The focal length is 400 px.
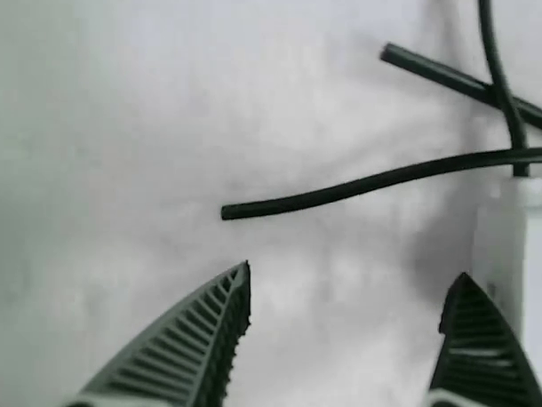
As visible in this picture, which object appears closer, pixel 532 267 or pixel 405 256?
pixel 532 267

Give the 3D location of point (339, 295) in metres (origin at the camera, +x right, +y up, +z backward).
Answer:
(0.023, -0.031, -0.135)

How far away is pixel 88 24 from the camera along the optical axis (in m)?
0.12

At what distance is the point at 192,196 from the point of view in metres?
0.13

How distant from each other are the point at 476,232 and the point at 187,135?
9.5 centimetres

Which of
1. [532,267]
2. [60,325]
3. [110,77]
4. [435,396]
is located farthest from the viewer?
[60,325]

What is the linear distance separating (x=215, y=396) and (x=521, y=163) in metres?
0.10

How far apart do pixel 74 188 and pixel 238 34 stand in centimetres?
7.0

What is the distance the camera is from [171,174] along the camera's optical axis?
0.414 feet

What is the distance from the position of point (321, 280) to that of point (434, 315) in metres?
0.04

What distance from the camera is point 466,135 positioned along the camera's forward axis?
12.1 centimetres

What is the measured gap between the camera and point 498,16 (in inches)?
4.43

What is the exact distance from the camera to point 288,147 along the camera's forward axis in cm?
12.3

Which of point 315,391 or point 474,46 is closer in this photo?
point 474,46

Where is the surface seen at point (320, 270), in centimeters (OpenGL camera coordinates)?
(1.6, -2.2, -13.3)

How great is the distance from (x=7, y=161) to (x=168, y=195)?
5.1 cm

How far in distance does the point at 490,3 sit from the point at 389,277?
86 mm

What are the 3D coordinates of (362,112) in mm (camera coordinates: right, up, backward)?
(27, 27, -120)

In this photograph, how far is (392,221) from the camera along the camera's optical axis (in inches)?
5.04

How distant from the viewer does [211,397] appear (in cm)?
8.4

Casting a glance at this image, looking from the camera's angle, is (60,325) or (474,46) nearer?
(474,46)

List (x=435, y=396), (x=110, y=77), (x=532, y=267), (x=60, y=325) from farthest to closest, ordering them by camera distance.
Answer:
(x=60, y=325), (x=110, y=77), (x=532, y=267), (x=435, y=396)

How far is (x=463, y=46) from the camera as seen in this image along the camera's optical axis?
11.5cm
